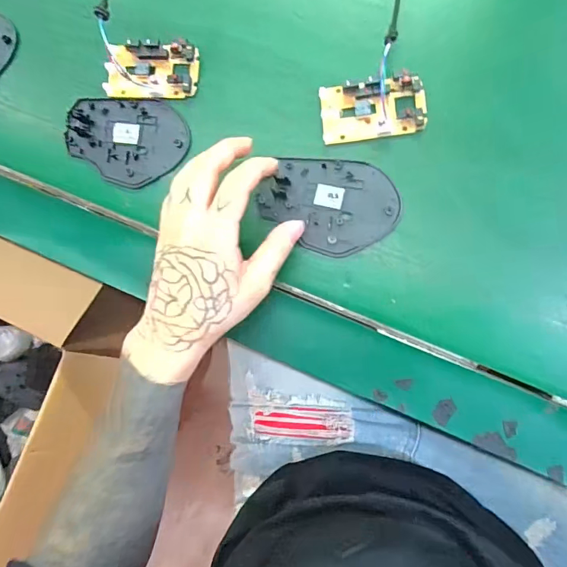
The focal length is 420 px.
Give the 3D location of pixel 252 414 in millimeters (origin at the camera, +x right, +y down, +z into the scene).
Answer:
(-36, 153, 492)

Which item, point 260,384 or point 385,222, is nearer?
point 385,222

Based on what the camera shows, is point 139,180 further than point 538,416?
Yes

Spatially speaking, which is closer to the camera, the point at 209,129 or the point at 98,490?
the point at 98,490

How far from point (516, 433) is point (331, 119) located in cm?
27.2

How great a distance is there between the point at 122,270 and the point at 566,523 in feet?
1.643

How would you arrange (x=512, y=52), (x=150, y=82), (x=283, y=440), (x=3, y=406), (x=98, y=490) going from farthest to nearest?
1. (x=3, y=406)
2. (x=283, y=440)
3. (x=150, y=82)
4. (x=512, y=52)
5. (x=98, y=490)

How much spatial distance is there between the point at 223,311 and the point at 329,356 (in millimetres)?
105

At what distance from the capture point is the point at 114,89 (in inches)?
14.20

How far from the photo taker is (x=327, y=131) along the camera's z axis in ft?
1.092

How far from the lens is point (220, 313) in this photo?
27.8 centimetres

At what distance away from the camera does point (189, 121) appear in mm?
354

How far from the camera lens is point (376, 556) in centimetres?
30.0

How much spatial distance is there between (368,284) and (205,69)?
8.86 inches

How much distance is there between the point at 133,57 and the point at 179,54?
4.5cm

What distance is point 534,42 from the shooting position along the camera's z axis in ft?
1.054

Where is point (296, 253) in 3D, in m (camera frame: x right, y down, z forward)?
(0.010, -0.023, 0.328)

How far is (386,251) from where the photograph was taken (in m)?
0.326

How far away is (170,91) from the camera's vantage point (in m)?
0.354

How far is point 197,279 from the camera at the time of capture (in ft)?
0.890

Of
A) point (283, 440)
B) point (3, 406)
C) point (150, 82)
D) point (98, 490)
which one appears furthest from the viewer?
point (3, 406)

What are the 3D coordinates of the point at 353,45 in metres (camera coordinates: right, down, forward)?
(0.057, -0.191, 0.340)

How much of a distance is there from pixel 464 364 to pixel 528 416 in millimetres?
55
